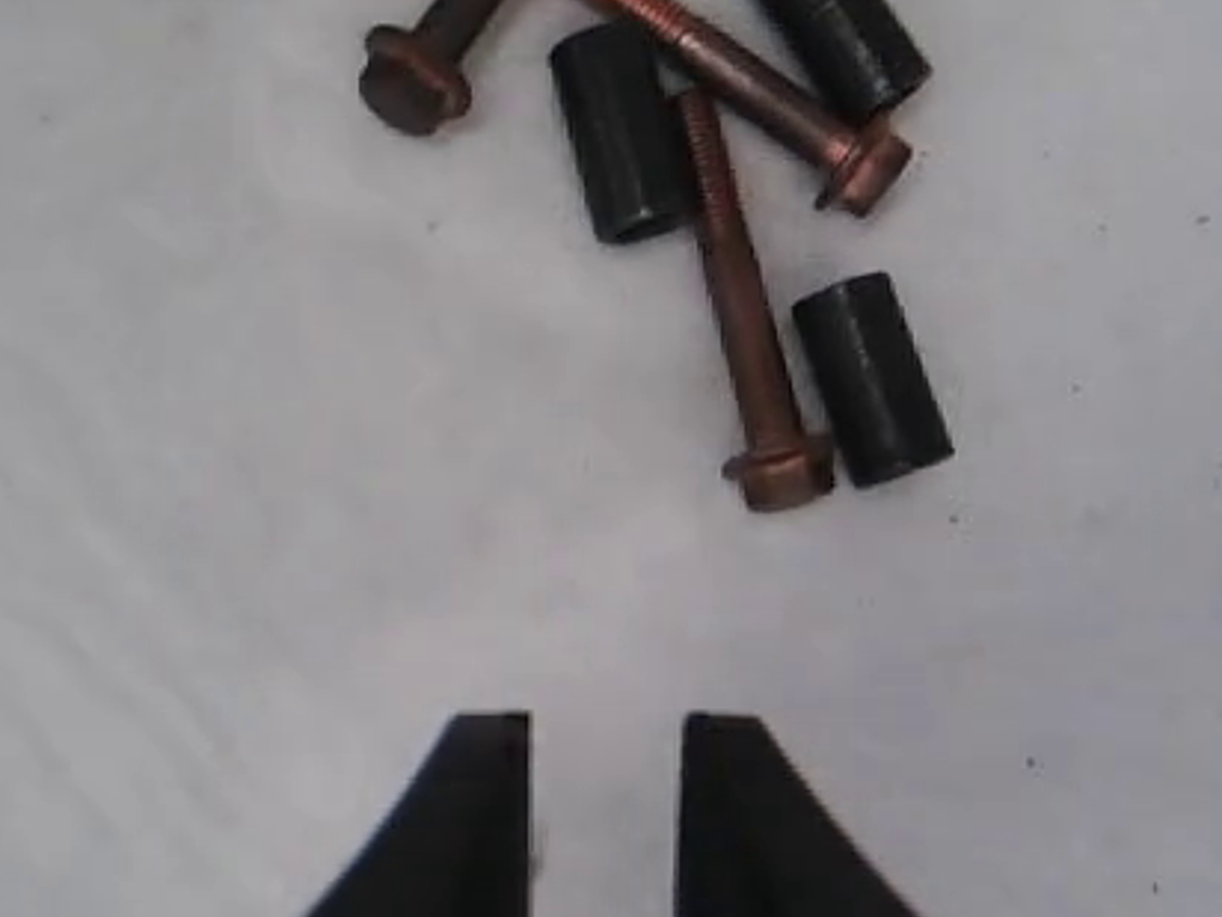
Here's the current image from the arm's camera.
What's your best estimate of how long the loose sleeves is? Measure in cm. Roughly is fine. Leave out the unit.
3
Teleop here, how wide is the loose sleeves so I can set the jaws? Measure in cm. Roughly is fine. Leave out the unit.
2
Give the 3D distance separating the cloth @ (4, 529) and the loose sleeves @ (867, 378). Measure in cm. Roughly is fine. Leave out the unit.
14
